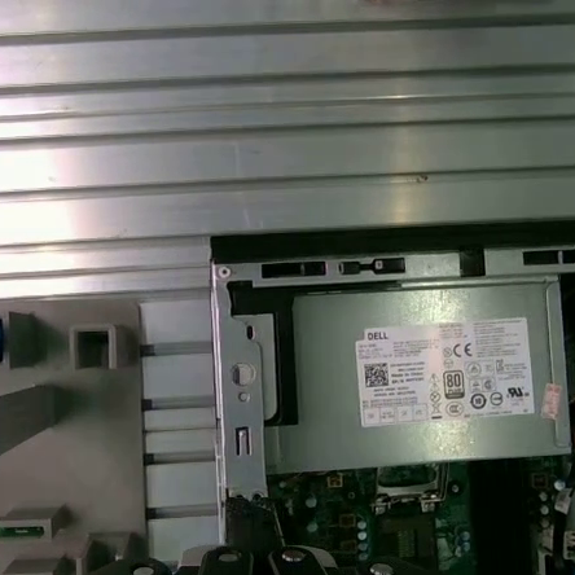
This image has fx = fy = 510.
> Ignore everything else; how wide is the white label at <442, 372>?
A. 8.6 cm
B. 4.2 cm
B.
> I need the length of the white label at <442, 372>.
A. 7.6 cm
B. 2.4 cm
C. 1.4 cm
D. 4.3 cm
A.
